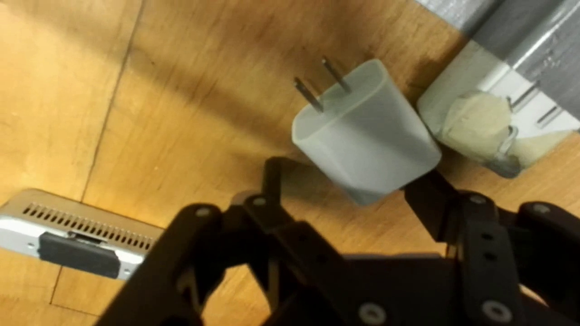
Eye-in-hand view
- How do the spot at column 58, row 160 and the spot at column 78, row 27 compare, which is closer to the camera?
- The spot at column 78, row 27.
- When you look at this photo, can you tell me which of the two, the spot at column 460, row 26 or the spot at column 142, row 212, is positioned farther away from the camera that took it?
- The spot at column 142, row 212.
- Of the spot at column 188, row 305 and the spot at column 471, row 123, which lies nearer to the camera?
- The spot at column 188, row 305.
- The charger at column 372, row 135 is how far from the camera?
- Approximately 4.7 inches.
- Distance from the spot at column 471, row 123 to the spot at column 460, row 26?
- Approximately 1.5 inches.
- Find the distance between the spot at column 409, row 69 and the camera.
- Approximately 5.2 inches.
